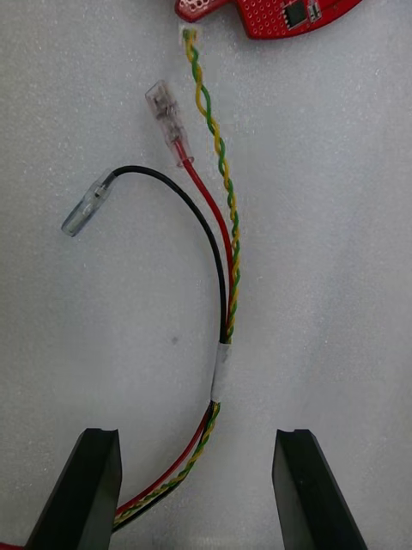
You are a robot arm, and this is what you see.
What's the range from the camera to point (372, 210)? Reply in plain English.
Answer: Looks like 12.1 centimeters.
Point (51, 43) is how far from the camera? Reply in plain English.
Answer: Point (51, 43) sits about 8.9 centimeters away.
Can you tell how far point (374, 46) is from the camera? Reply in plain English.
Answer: Somewhere near 10.4 centimeters.
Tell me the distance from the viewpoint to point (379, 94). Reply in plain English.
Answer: About 10.9 centimeters.
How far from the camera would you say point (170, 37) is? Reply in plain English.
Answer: It's about 9.3 centimeters away.
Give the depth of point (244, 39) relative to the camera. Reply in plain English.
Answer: I'd estimate 9.7 centimeters.
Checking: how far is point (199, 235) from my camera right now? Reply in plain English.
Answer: The camera is 11.1 centimeters from point (199, 235).
